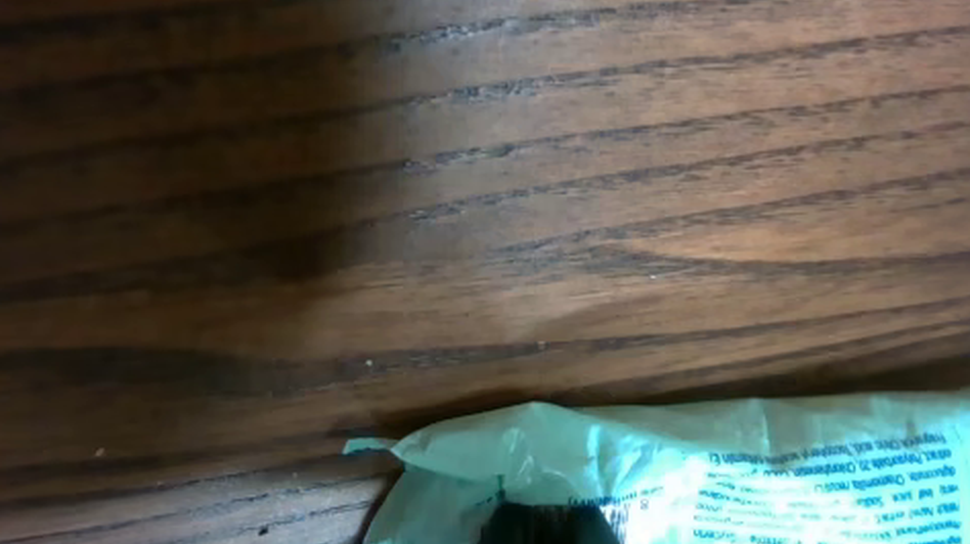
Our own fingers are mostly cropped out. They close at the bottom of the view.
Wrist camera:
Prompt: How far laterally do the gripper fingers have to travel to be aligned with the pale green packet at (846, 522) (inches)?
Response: right by 1.9

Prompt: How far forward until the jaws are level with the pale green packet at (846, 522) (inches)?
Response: 0.3

